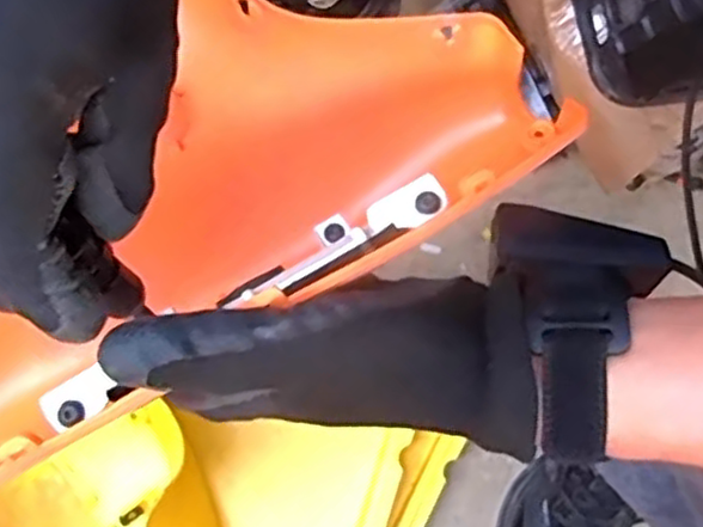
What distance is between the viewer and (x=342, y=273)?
0.28m

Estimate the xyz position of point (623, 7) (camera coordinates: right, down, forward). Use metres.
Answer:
(0.206, -0.193, 0.578)

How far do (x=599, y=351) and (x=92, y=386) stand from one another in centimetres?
17.5

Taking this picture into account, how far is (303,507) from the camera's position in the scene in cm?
71.1

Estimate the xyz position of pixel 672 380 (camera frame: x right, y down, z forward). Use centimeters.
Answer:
(10.5, 3.8, 25.9)

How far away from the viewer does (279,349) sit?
0.26m

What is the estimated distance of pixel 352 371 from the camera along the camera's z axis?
26.7 cm

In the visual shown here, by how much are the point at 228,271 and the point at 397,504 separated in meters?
0.41

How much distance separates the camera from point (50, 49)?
206 millimetres

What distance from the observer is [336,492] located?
71.4 centimetres

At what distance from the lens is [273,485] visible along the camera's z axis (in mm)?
716

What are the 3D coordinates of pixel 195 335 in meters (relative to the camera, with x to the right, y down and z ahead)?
(-0.048, 0.022, 0.257)

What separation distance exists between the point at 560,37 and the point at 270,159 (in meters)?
0.36

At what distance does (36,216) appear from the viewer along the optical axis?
0.22m

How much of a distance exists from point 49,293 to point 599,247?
0.20 meters

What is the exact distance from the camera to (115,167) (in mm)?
253

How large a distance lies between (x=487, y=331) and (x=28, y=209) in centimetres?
15.1
